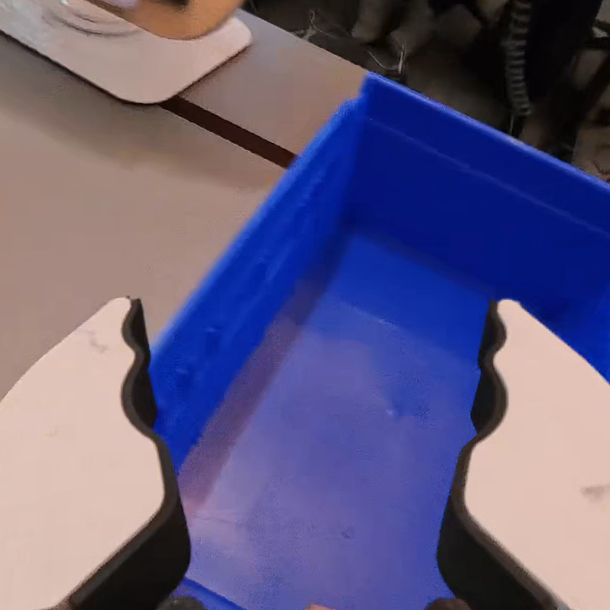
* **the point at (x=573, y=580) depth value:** 6 centimetres
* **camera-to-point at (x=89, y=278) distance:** 32 centimetres
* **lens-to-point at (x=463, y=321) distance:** 35 centimetres
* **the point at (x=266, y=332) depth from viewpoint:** 31 centimetres
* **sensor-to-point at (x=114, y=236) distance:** 34 centimetres
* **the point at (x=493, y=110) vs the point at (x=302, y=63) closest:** the point at (x=302, y=63)
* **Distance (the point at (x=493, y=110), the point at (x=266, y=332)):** 181 centimetres
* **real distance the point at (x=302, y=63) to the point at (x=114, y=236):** 27 centimetres
